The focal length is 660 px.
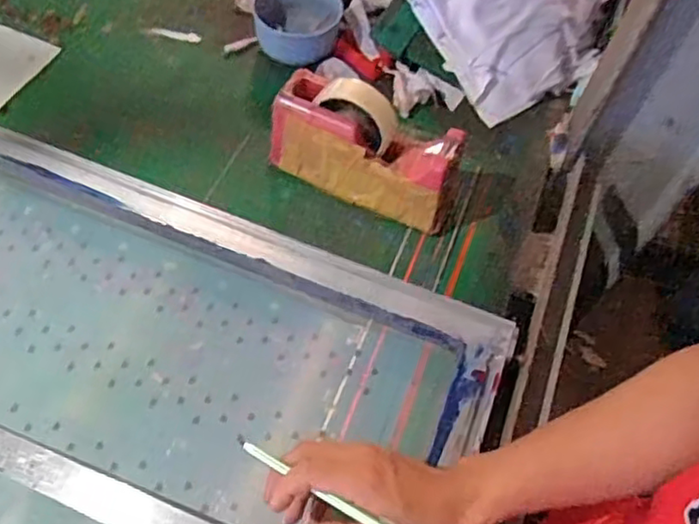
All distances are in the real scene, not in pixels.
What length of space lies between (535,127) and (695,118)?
0.169 metres

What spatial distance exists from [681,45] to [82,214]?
0.631m

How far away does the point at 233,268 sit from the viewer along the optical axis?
65.9 cm

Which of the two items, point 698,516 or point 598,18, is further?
point 598,18

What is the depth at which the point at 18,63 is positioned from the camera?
793mm

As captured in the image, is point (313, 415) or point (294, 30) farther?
point (294, 30)

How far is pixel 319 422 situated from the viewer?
589 mm

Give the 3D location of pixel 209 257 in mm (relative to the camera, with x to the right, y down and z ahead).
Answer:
(-141, -4, 664)

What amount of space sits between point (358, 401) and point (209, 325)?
0.161 meters

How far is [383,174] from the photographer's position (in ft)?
2.182

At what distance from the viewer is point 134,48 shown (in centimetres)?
81.8

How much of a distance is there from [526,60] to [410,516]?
55.9 cm

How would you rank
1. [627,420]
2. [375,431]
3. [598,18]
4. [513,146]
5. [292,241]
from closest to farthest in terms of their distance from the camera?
[627,420] < [375,431] < [292,241] < [513,146] < [598,18]

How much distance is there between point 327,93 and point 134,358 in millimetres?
313

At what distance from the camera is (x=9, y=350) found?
59.9cm

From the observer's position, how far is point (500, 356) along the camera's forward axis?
1.988 ft

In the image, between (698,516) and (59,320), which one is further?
(59,320)

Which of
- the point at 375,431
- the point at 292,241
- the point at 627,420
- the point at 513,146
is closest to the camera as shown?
the point at 627,420

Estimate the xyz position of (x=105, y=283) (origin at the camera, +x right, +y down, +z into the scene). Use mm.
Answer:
(-241, 21, 648)

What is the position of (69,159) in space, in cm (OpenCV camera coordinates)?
(-29.5, -10.8, 69.0)

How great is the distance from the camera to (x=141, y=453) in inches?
21.99

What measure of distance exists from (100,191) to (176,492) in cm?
31.7

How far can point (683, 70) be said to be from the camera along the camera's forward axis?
693 mm
